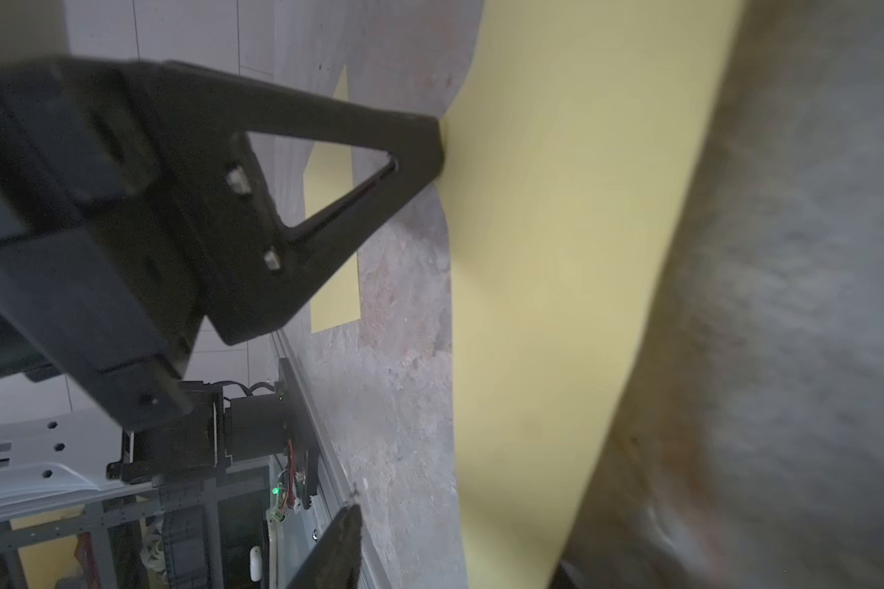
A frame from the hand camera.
**In order to align with the paper seen at column 575, row 120, should the arm translate left or right?
(A) left
(B) right**
(B) right

**In the wrist cam, what up/down offset separates the end effector's pointing axis from the paper seen at column 575, row 120?
(A) 0.091 meters up
(B) 0.091 meters down**
(A) 0.091 meters up

**How far ahead of the fingertips, along the approach axis, is the paper seen at column 575, row 120?**
0.019 meters.

